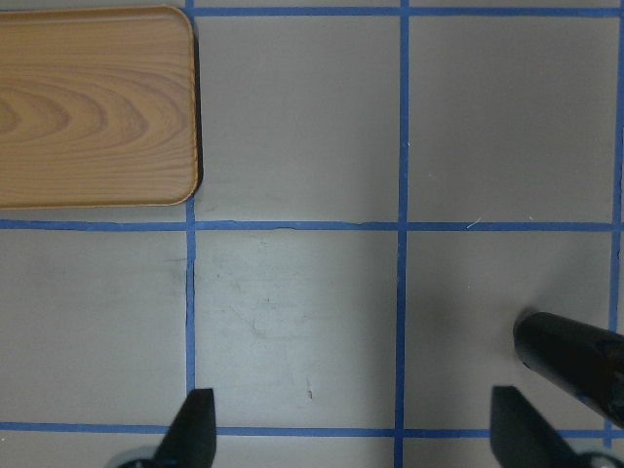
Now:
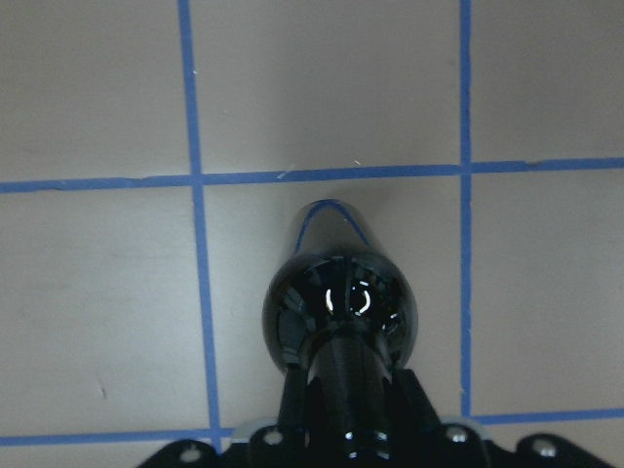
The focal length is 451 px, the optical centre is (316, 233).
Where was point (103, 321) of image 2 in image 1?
[318, 335]
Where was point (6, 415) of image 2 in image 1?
[230, 409]
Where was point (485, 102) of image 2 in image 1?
out of view
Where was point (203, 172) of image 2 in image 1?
[408, 220]
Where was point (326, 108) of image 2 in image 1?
[508, 175]
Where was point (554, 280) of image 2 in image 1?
out of view
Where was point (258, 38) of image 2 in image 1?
[459, 120]
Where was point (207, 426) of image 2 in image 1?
[392, 427]
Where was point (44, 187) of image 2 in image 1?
[282, 227]
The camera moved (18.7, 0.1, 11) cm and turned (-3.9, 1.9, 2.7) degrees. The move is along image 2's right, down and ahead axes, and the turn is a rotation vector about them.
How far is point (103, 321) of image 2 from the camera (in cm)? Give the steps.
Same point in image 1: (318, 335)
Lens distortion: small
Corrected for the turn = (318, 335) rotated by (3.9, -1.9, -2.7) degrees = (307, 303)
Parallax in x = 307 - 103 = 204 px
Pixels from centre = 307 - 316 = -9 px
Depth = (focal length * move right - pixels from centre * move ahead) / parallax = (451 * 18.7 - (-9) * 11) / 204 = (8433.7 - (-99)) / 204 = 8532.7 / 204 = 41.8 cm
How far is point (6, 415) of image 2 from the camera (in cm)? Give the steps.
Same point in image 1: (230, 409)
Lens distortion: small
Corrected for the turn = (230, 409) rotated by (3.9, -1.9, -2.7) degrees = (224, 380)
Parallax in x = 224 - 6 = 218 px
Pixels from centre = 224 - 316 = -92 px
Depth = (focal length * move right - pixels from centre * move ahead) / parallax = (451 * 18.7 - (-92) * 11) / 218 = (8433.7 - (-1012)) / 218 = 9445.7 / 218 = 43.3 cm
